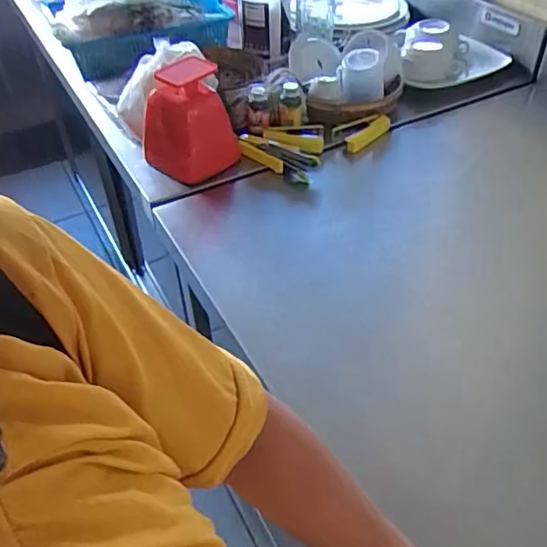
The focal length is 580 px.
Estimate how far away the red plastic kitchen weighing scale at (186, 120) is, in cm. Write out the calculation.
Edges: (192, 55), (192, 185)
True size ≈ 20.0 cm
Size in pixels = 185 - 55 = 130 px
Distance = focal length · true size / size in pixels = 580 · 20.0 / 130 = 89.2 cm
